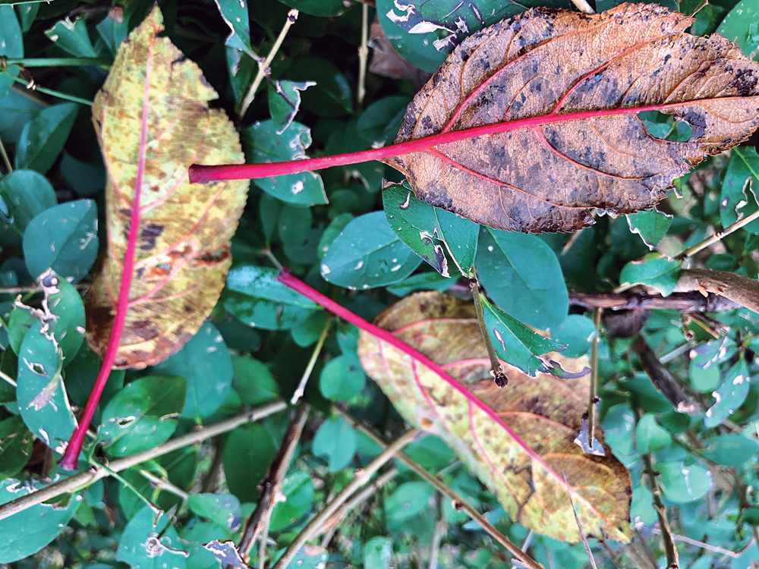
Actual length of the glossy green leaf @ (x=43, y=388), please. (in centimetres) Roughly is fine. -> It's 3 cm long.
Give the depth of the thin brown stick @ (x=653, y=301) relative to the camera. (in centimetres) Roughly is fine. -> Estimated at 15 cm.
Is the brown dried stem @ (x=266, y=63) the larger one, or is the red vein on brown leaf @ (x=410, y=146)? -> Going with the red vein on brown leaf.
